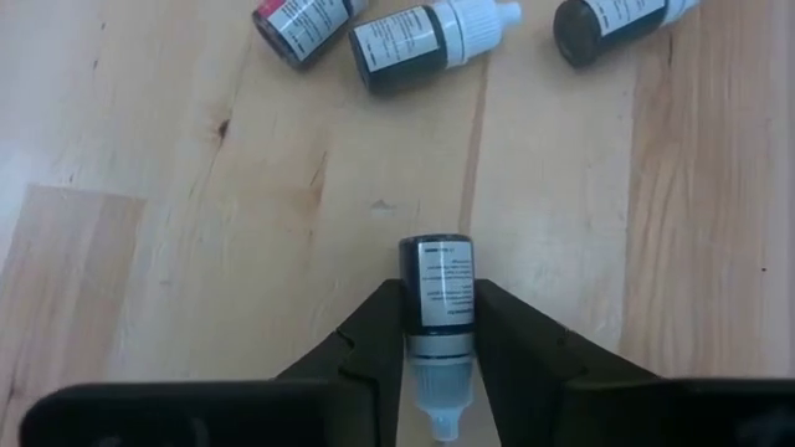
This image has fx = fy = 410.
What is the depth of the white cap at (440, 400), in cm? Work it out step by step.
Real size ≈ 1.3 cm
Opposite edges: (416, 402), (471, 398)
Size in pixels = sqrt((471 - 416)^2 + (402 - 398)^2) = 55 px
Distance = focal length * real size / size in pixels = 410 * 1.3 / 55 = 9.7 cm
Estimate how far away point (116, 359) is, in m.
0.113
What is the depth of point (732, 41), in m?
0.120
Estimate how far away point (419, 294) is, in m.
0.096
